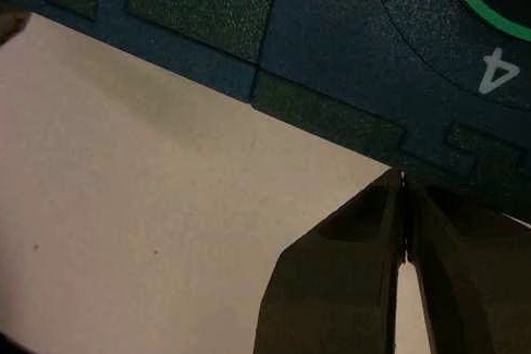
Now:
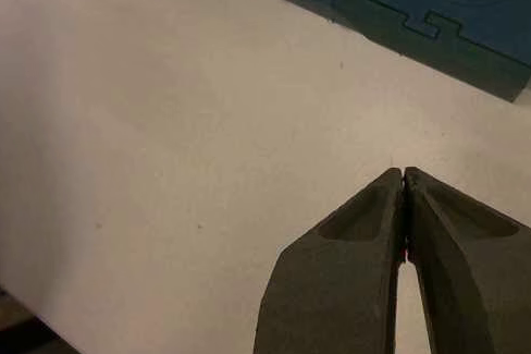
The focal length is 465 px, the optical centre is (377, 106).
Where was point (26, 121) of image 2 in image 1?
out of view
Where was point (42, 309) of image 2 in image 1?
[10, 332]
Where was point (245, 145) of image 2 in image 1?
[187, 153]
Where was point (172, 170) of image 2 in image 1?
[102, 184]
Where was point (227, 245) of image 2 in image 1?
[194, 274]
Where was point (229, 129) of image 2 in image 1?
[160, 131]
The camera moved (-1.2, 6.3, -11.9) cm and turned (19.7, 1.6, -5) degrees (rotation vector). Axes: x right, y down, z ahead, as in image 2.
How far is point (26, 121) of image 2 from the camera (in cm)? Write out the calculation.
Same point in image 1: out of view, so can't triangulate
Depth by eye ≈ 37.5 cm
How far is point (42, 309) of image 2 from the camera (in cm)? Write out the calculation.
Same point in image 1: (10, 332)
Lens distortion: too large to triangulate
Depth by eye ≈ 35.5 cm
